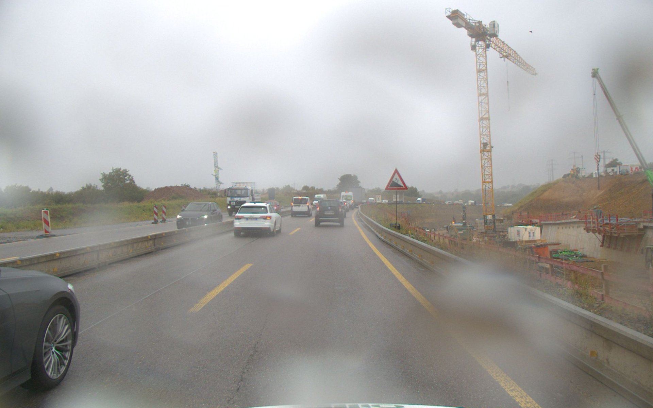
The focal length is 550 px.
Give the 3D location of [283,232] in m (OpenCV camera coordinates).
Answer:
(-2.02, 1.23, 22.76)

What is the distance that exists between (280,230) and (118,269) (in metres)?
10.7

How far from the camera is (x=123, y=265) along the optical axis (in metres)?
13.1

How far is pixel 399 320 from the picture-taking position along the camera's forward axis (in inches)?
283

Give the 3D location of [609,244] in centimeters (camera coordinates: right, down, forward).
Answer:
(3318, 504, 6566)

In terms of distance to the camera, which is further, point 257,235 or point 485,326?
point 257,235

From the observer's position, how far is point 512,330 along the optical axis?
261 inches

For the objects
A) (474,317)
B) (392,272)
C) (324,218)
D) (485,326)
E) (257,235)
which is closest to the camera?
(485,326)

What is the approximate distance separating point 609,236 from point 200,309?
228 feet

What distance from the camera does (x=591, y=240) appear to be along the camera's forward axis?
7256 cm

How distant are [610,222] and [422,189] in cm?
4296

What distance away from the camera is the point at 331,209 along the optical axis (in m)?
32.7

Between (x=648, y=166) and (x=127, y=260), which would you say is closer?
(x=127, y=260)

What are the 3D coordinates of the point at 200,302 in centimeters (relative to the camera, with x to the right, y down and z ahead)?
(-199, 146, 832)

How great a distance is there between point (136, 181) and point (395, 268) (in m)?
32.3

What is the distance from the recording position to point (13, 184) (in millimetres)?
24281

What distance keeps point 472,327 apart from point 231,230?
55.3ft

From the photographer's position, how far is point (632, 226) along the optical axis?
5867 centimetres

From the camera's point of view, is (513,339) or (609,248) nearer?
(513,339)

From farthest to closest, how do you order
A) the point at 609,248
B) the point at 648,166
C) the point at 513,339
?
1. the point at 609,248
2. the point at 648,166
3. the point at 513,339

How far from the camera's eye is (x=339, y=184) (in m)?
27.1

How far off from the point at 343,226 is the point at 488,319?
65.1 ft

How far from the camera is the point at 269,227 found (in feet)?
73.5
